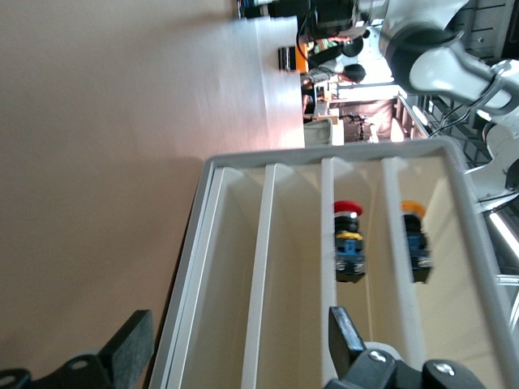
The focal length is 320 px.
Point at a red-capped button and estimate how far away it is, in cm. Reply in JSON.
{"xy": [345, 206], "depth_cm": 32.5}
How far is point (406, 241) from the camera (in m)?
0.301
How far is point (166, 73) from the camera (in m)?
0.311
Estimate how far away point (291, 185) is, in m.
0.385
